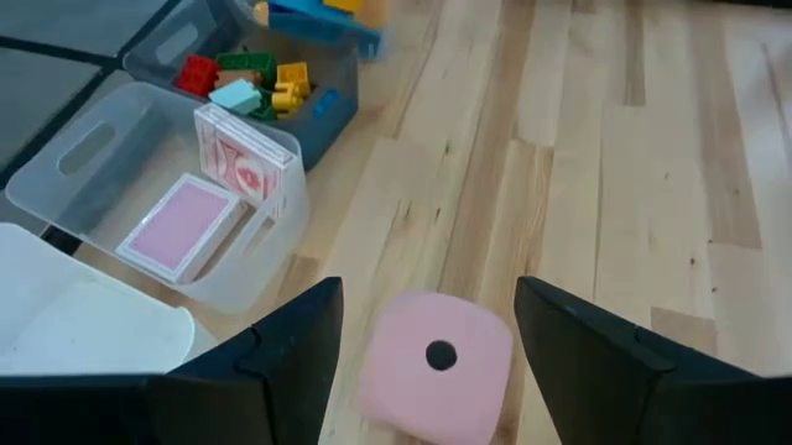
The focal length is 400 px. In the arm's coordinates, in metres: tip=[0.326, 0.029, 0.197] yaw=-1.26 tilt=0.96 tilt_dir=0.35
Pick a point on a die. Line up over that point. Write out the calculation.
Die: at (432, 370)
Going straight down, the gripper lands at: (433, 395)
Offset right in the image ~ 0.000 m
Offset up in the image ~ 0.013 m
Image right, in the arm's axes = (cos(yaw), sin(yaw)) = (cos(-1.26), sin(-1.26)) = (0.306, -0.952)
Image up, in the arm's axes = (-sin(yaw), cos(yaw)) = (0.952, 0.306)
Move = offset right * image right + offset up * image up = 0.000 * (0.306, -0.952) + 0.013 * (0.952, 0.306) = (0.012, 0.004) m
Target = tip + move = (0.326, 0.029) + (0.012, 0.004) = (0.338, 0.033) m
Length of the move = sqrt(0.012**2 + 0.004**2) = 0.013 m
Lined up to begin with (within 0.02 m)? 0.013 < 0.02, so yes
